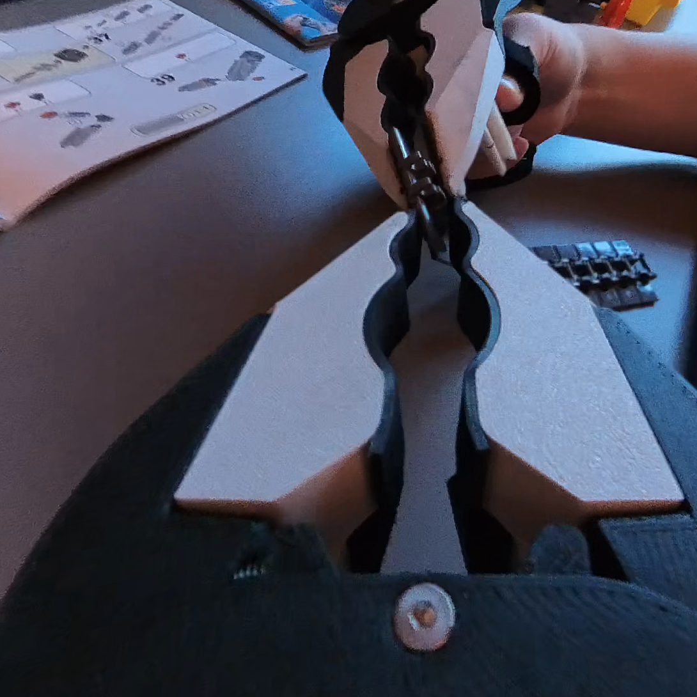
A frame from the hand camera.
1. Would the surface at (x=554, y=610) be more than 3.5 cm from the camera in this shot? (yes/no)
Yes.
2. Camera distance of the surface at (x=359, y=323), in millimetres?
It's 94 mm away.
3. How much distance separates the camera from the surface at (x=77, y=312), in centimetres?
Depth: 20.9 cm.
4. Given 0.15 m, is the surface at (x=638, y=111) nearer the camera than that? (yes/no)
No.
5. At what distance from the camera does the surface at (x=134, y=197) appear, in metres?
Its depth is about 0.241 m.
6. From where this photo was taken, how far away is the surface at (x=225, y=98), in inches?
It's about 11.2 in away.
